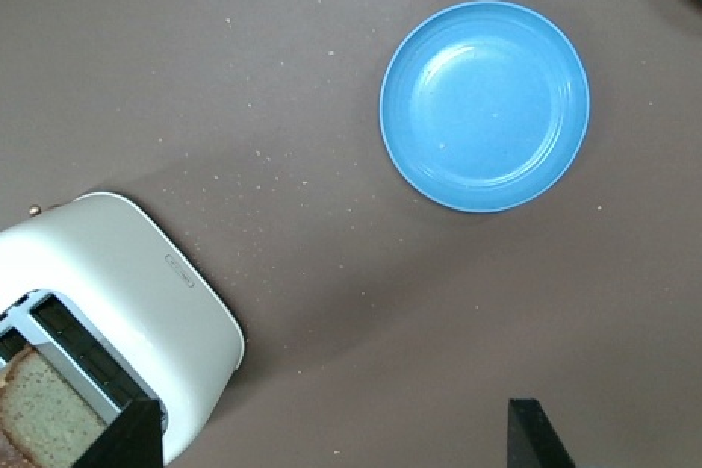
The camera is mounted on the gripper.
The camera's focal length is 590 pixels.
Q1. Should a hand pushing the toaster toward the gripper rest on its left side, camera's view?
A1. Yes

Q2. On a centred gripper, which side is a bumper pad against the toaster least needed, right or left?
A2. Right

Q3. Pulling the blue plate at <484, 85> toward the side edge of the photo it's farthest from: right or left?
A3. Left

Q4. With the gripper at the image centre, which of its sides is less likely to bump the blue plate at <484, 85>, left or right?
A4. Left

